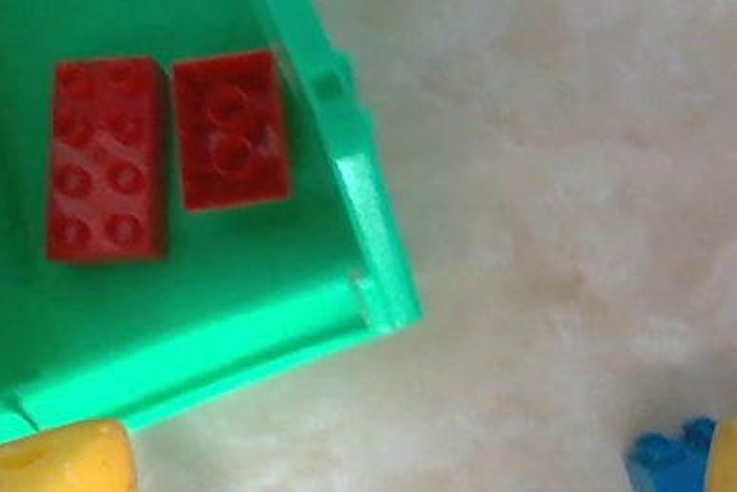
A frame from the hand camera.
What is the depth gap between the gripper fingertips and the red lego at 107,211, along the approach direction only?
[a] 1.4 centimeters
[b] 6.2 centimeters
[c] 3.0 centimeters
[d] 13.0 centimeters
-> d
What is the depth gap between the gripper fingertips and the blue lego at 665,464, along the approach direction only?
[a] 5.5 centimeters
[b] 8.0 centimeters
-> b
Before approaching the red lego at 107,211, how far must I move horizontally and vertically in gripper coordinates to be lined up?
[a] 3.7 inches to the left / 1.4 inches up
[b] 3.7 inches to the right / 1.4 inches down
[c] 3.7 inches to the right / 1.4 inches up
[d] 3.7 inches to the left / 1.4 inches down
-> d
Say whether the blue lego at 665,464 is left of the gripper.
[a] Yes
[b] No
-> b
